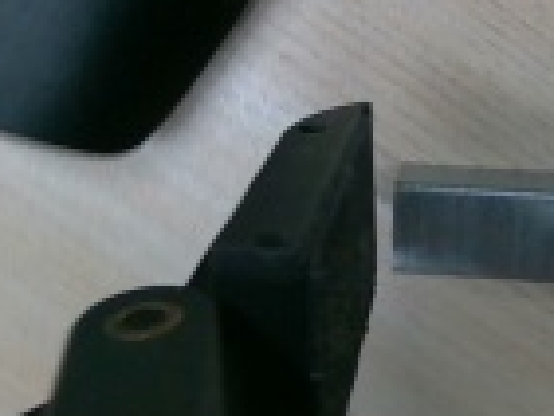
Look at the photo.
[request] How far does the camera sit from the spot at pixel (292, 147)?
A: 7in B: 4in
[reply] B
[request] Work out how far the spot at pixel (135, 96) is from the spot at pixel (493, 33).
A: 2in B: 7in C: 4in
[reply] A
[request] From the camera, how far is the spot at pixel (178, 151)? A rough figure will do.
[reply] 5in.
[request] How far from the camera would you say the spot at pixel (135, 96) is?
A: 2in B: 5in
[reply] B
[request] Does the camera see the spot at pixel (493, 33) at a greater distance than the spot at pixel (257, 414)?
A: No B: Yes
[reply] B
[request] So how far away from us is the spot at pixel (100, 21) in this picture?
A: 15in B: 8in C: 29in D: 4in
[reply] D
[request] Could you estimate how far the spot at pixel (406, 52) is from the camera?
A: 5in B: 1in C: 2in
[reply] A
